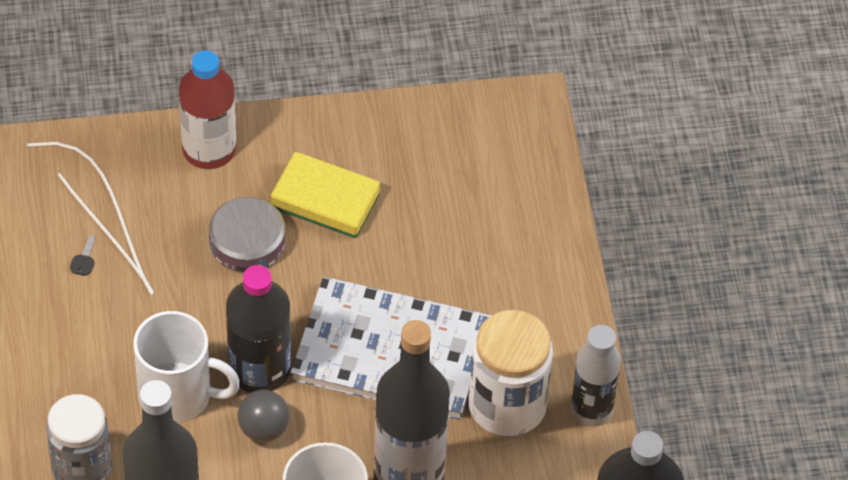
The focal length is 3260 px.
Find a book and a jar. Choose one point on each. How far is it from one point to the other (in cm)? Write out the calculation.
Book: pixel (370, 340), depth ≈ 359.3 cm
Jar: pixel (78, 439), depth ≈ 340.7 cm
Difference in the image plane ≈ 31.7 cm
Depth difference = 359.3 - 340.7 = 18.6 cm
Distance = sqrt(difference in the image plane^2 + depth difference^2) = sqrt(31.7^2 + 18.6^2) = 36.8 cm
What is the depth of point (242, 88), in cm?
456.1
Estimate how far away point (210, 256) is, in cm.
366.9
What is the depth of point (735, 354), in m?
4.335
